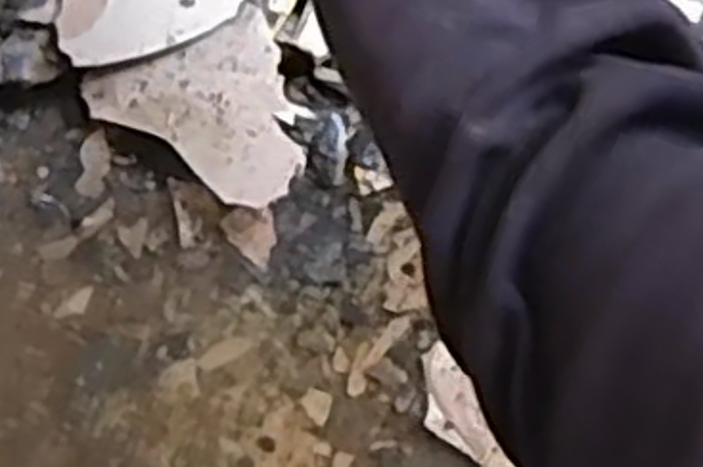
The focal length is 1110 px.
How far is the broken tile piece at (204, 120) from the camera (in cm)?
54.8
